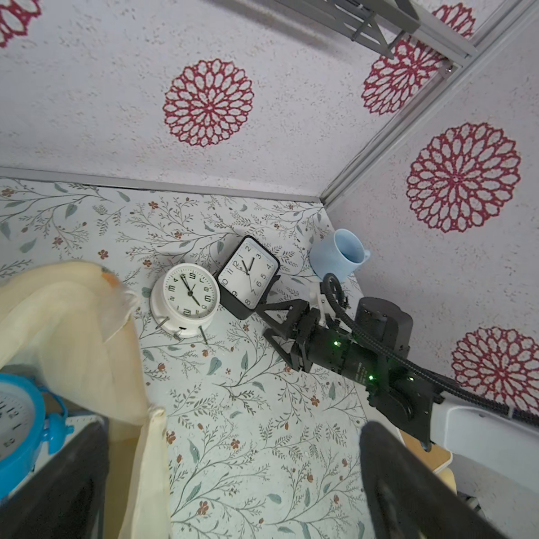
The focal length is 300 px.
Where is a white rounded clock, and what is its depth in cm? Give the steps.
Pixel: (185, 293)
Edges: (167, 332), (201, 266)
Apparent size = √((201 − 167)² + (332 − 266)²) = 74 px
Physical size ≈ 11.6 cm
Distance = focal length × physical size ÷ apparent size = 300 × 11.6 ÷ 74 = 47.0 cm
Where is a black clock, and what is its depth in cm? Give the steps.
Pixel: (245, 277)
Edges: (225, 262), (267, 293)
Apparent size = √((267 − 225)² + (293 − 262)²) = 52 px
Physical size ≈ 9.8 cm
Distance = focal length × physical size ÷ apparent size = 300 × 9.8 ÷ 52 = 56.5 cm
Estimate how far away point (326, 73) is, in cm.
55.1
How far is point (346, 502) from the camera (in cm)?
49.3
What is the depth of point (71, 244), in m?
0.49
